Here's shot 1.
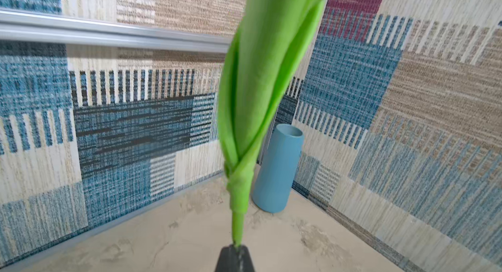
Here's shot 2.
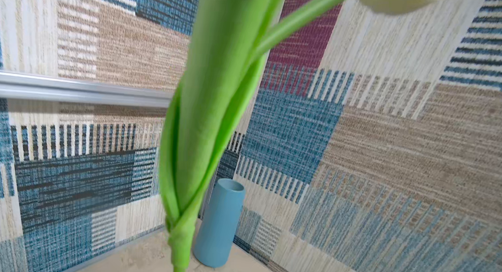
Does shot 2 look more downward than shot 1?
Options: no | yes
no
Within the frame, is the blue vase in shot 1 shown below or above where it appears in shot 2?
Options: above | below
above
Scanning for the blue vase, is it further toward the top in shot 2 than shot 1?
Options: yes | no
no
